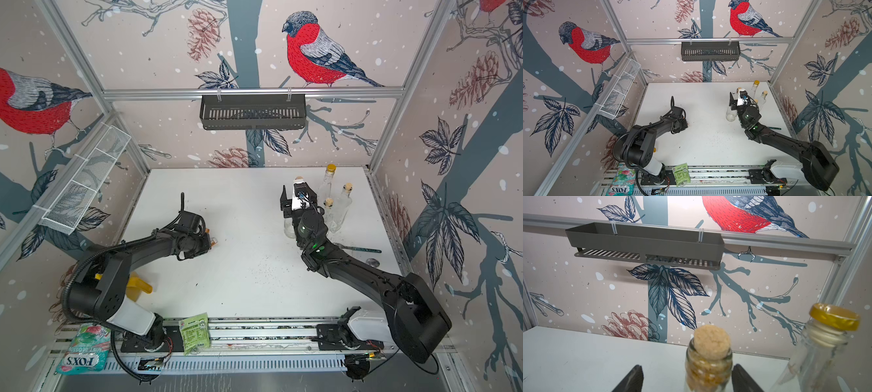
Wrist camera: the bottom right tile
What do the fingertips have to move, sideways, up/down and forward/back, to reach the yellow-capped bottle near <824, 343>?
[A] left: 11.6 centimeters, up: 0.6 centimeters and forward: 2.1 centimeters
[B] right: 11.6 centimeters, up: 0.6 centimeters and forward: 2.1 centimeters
[B] right: 11.6 centimeters, up: 0.6 centimeters and forward: 2.1 centimeters

